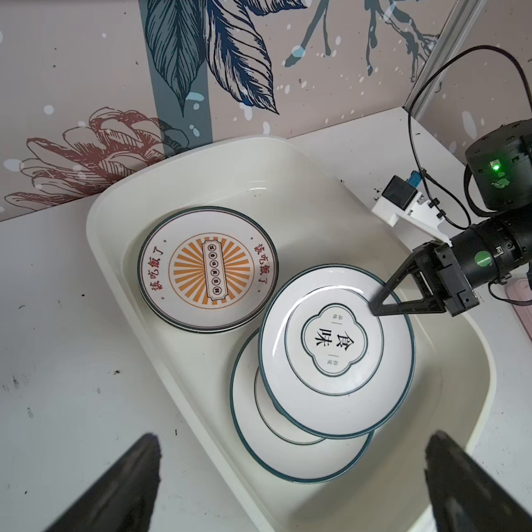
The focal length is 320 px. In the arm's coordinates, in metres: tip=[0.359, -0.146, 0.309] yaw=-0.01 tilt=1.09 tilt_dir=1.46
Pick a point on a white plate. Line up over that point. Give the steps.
White plate: at (336, 353)
Going straight down, the gripper lands at: (241, 484)
Offset right in the image ≈ 0.103 m
Offset up in the image ≈ 0.123 m
Image right, in the arm's axes = (cos(yaw), sin(yaw)) = (cos(-0.01), sin(-0.01)) = (1.000, -0.010)
Image up, in the arm's axes = (-sin(yaw), cos(yaw)) = (0.010, 1.000)
Move = offset right · image right + offset up · image up = 0.103 · (1.000, -0.010) + 0.123 · (0.010, 1.000) = (0.104, 0.122) m
Goal = tip + move = (0.359, -0.146) + (0.104, 0.122) = (0.463, -0.024) m
Distance to move = √(0.104² + 0.122²) = 0.160 m
Lined up before moving (within 0.02 m)? 0.160 ≥ 0.02, so no
